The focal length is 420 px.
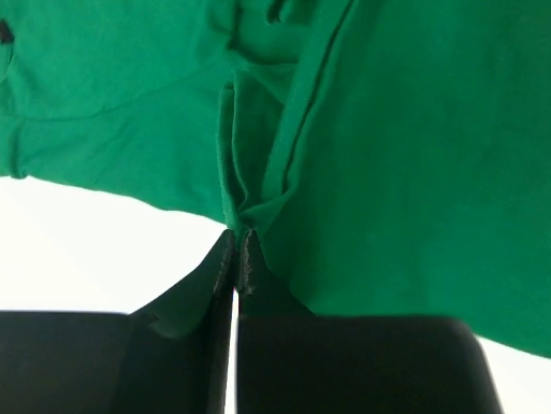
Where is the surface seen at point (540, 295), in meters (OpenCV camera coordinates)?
(0.110, 0.037, 0.181)

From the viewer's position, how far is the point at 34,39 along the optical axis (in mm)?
298

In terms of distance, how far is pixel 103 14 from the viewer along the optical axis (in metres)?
0.262

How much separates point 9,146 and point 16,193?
57 mm

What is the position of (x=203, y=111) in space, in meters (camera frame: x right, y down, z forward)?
(-0.043, -0.056, 0.245)

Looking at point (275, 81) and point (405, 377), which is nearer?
point (405, 377)

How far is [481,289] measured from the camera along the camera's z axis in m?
0.189

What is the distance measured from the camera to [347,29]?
16.8 cm

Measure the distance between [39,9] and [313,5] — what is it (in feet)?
0.707

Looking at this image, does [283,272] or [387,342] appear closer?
[387,342]

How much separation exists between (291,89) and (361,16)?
40 millimetres

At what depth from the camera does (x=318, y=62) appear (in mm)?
172

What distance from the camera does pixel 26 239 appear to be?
0.375 metres

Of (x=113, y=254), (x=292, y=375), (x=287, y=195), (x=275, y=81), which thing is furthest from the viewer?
(x=113, y=254)

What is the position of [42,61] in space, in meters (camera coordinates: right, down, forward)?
(-0.172, -0.107, 0.298)

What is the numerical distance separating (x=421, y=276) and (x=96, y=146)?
0.230 m

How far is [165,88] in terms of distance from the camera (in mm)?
255

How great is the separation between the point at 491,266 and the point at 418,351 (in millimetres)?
172

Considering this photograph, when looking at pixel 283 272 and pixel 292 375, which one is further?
pixel 283 272

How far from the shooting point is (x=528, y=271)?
7.08 inches

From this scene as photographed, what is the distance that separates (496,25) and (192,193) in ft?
0.602

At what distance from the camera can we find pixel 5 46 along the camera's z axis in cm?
31.6

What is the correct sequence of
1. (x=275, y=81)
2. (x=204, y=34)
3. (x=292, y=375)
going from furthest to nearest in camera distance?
(x=204, y=34), (x=275, y=81), (x=292, y=375)
